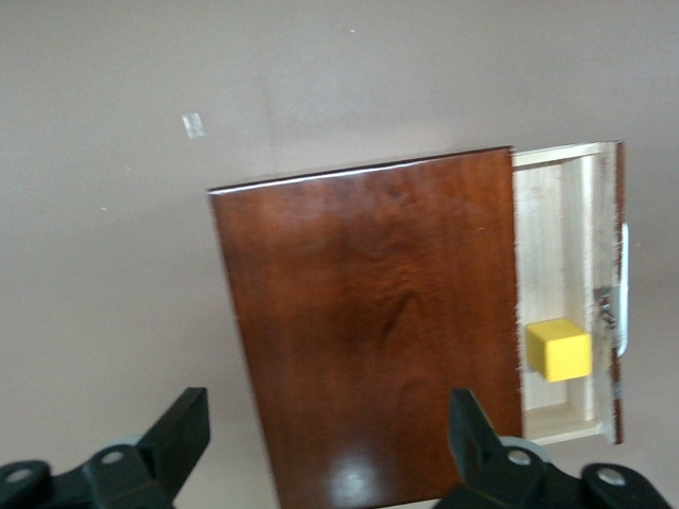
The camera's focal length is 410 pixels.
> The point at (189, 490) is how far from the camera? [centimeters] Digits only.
64.1
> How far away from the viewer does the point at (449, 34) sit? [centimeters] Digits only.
50.9
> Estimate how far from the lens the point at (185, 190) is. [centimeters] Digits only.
53.7
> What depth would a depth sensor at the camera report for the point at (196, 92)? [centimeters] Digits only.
51.0
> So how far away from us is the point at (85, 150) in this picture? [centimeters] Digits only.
51.9
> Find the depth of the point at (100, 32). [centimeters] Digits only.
48.9
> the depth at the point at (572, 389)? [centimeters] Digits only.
48.7
